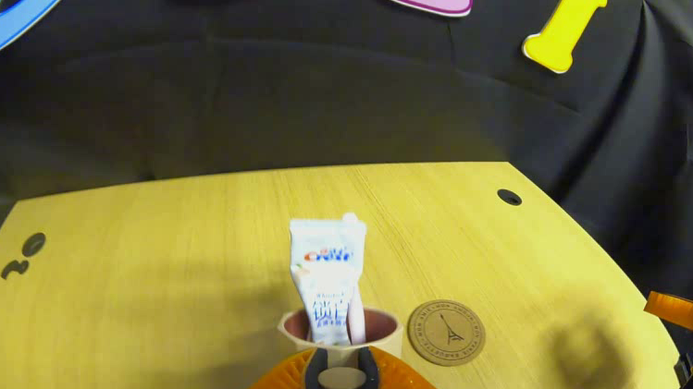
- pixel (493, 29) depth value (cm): 35.1
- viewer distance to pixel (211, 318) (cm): 26.1
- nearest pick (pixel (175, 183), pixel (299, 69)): pixel (299, 69)
